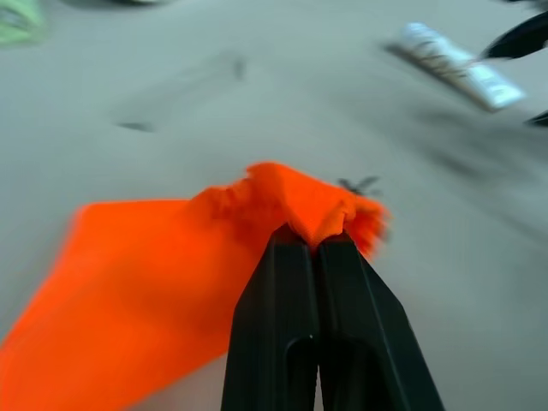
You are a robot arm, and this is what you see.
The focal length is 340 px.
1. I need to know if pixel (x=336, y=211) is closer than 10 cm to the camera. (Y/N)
Y
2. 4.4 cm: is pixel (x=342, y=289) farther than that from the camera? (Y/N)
Y
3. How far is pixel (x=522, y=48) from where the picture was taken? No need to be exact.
Roughly 26 cm.
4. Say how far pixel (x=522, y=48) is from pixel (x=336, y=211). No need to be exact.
roughly 28 cm
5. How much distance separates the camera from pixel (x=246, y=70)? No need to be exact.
34 cm, roughly.
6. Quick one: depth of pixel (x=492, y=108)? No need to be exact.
Roughly 34 cm from the viewpoint.
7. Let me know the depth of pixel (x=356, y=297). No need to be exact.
About 6 cm from the camera.
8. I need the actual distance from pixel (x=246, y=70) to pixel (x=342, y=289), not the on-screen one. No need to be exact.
About 32 cm apart.
